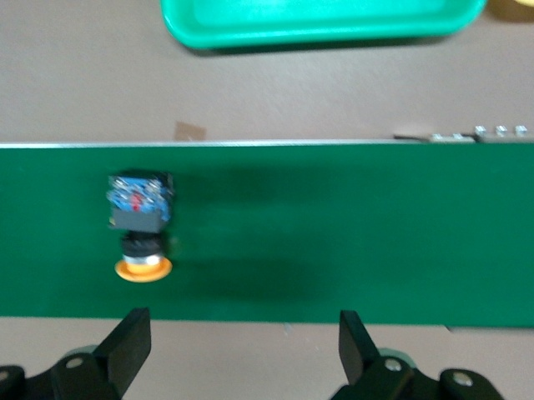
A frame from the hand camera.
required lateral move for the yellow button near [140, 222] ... left
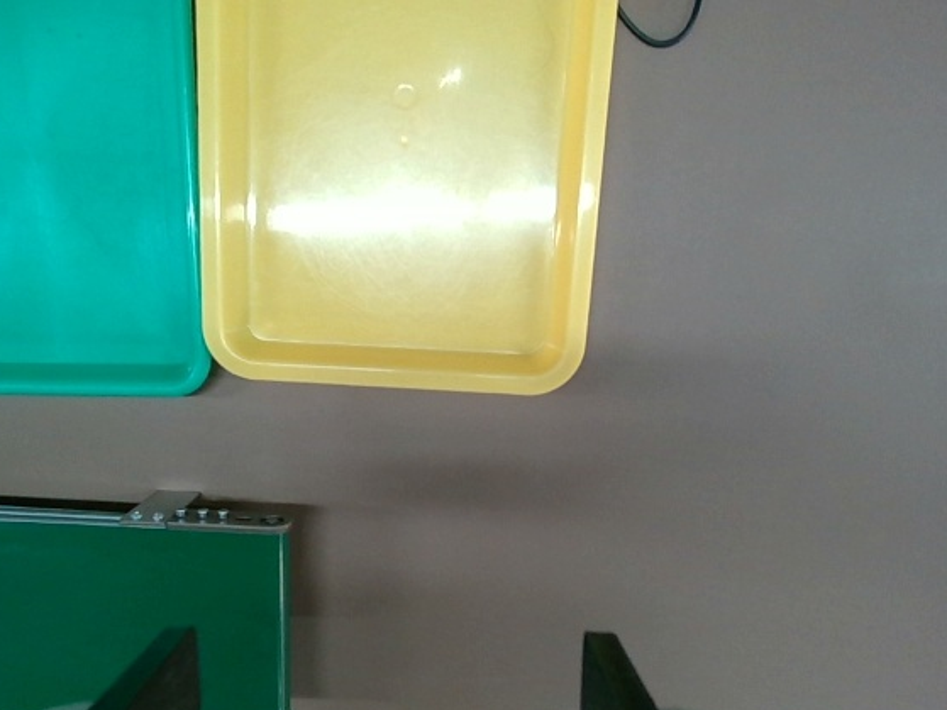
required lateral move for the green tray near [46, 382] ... left
